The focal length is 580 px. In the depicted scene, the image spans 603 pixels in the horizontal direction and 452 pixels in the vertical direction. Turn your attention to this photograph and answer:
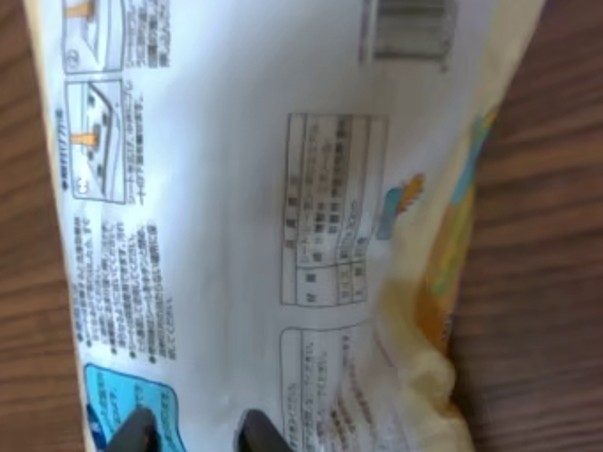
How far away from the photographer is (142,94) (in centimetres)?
12.5

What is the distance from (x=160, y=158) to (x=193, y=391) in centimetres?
5.9

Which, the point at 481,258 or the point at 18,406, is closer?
the point at 481,258

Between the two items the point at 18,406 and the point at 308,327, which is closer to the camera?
the point at 308,327

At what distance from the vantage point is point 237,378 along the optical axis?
0.453ft

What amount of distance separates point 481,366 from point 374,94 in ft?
0.331

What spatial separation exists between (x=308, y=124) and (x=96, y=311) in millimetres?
72

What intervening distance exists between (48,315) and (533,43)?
0.165 metres

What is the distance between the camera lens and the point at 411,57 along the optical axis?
0.118m

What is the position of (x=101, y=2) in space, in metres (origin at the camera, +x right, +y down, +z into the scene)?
(-0.046, -0.052, 0.126)

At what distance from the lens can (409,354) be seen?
0.146 metres

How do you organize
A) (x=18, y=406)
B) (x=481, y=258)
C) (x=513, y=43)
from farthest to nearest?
(x=18, y=406)
(x=481, y=258)
(x=513, y=43)

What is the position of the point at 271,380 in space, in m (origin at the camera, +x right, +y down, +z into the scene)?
(-0.008, 0.037, 0.138)

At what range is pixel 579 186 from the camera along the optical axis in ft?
0.537

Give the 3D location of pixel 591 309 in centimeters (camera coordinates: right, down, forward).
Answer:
(7.8, 2.3, 17.5)

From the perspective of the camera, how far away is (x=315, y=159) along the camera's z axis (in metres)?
0.122

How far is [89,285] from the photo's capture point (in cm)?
14.1

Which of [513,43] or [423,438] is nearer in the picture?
[513,43]

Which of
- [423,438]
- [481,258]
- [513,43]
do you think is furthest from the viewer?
[481,258]

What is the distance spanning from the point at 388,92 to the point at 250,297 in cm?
5.3

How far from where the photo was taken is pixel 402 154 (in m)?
0.124

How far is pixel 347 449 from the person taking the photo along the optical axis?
0.474ft

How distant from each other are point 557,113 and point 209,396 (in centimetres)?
11.2
